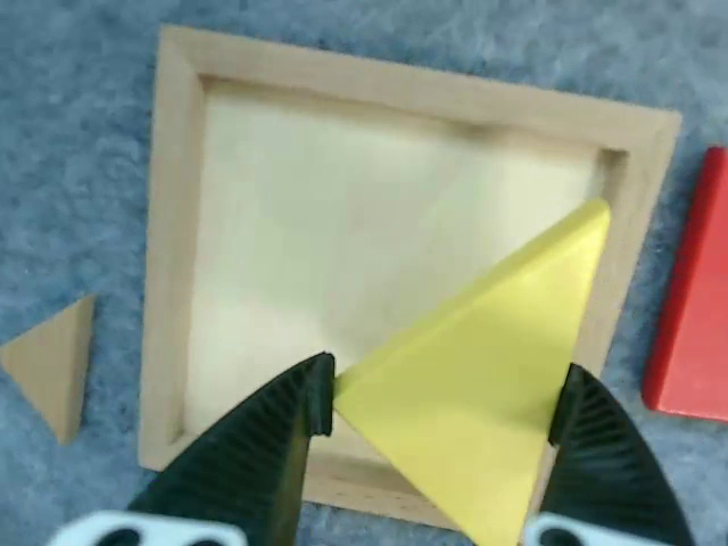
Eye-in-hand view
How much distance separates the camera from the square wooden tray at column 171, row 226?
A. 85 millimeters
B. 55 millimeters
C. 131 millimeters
C.
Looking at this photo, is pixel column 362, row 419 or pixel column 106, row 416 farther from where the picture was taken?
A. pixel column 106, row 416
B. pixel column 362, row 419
A.
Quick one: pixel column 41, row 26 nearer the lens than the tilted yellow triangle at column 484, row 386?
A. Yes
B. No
B.
